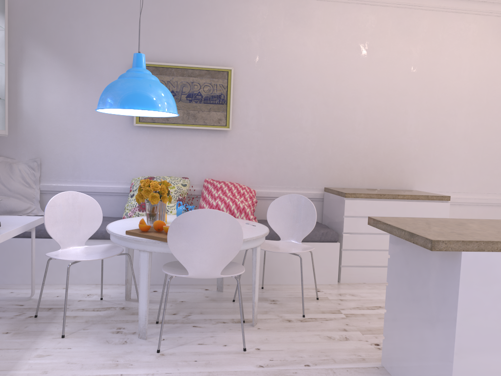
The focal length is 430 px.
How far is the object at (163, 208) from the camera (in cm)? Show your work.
Endpoints: (165, 194), (164, 221)
True size: about 20.2 cm
Size in the image = sqrt((165 - 164)^2 + (221 - 194)^2) = 27 px
Distance from the camera = focal length * true size / size in the image = 430 * 20.2 / 27 = 321.7 cm
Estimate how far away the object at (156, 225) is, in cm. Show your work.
Endpoints: (138, 224), (167, 227)
True size: about 18.3 cm
Size in the image = sqrt((167 - 138)^2 + (227 - 224)^2) = 29 px
Distance from the camera = focal length * true size / size in the image = 430 * 18.3 / 29 = 271.3 cm
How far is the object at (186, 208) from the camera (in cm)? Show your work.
Endpoints: (175, 208), (194, 208)
True size: about 14.1 cm
Size in the image = 194 - 175 = 19 px
Distance from the camera = focal length * true size / size in the image = 430 * 14.1 / 19 = 319.1 cm
